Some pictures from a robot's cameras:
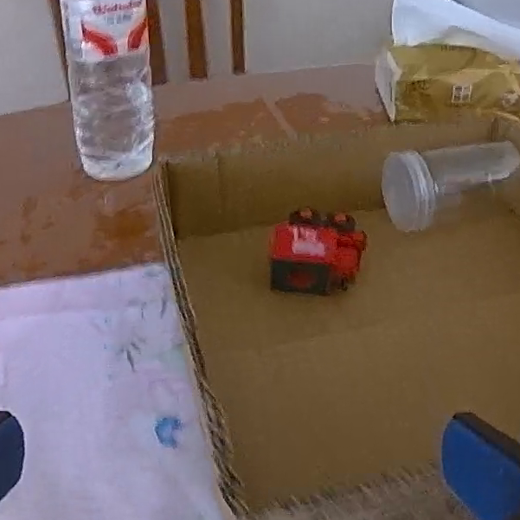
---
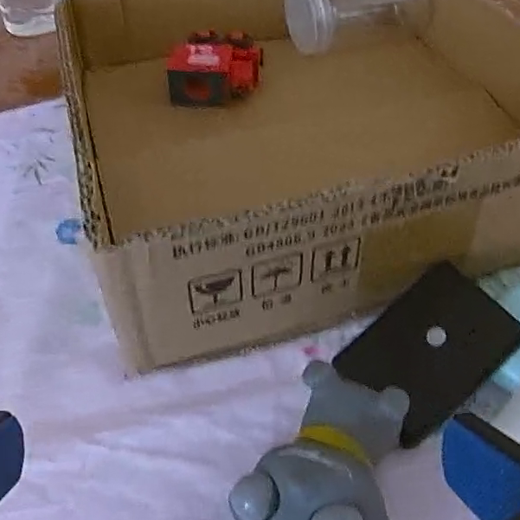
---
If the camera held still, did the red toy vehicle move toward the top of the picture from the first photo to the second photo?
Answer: Yes
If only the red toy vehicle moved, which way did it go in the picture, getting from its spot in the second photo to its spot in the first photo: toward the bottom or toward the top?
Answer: Toward the bottom
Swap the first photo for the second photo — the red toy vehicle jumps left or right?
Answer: Left
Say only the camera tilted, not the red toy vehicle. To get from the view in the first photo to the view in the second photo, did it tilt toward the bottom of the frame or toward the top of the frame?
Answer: Toward the bottom of the frame
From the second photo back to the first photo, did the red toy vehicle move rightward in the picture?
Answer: Yes
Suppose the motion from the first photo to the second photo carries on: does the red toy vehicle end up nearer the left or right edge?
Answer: Left
